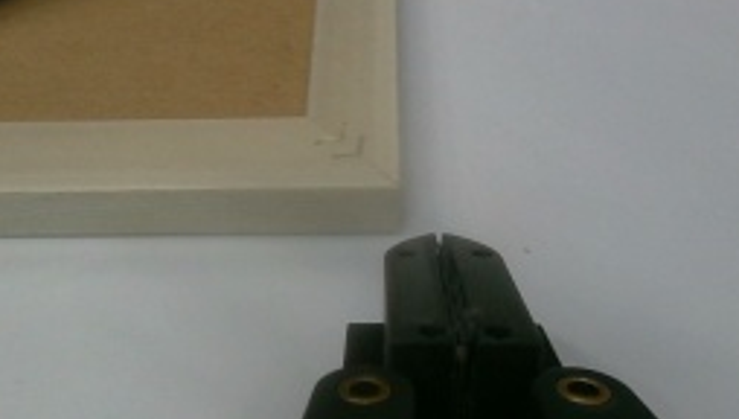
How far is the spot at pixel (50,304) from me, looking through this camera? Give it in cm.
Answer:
Roughly 15.0cm.
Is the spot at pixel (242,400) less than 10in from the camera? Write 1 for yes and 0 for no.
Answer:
1
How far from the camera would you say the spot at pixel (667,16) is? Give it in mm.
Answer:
Looks like 209mm.
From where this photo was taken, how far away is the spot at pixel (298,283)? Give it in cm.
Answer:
Maybe 15.2cm.
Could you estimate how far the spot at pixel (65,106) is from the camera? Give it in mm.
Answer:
The spot at pixel (65,106) sits about 178mm away.
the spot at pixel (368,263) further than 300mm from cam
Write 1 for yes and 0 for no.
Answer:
0
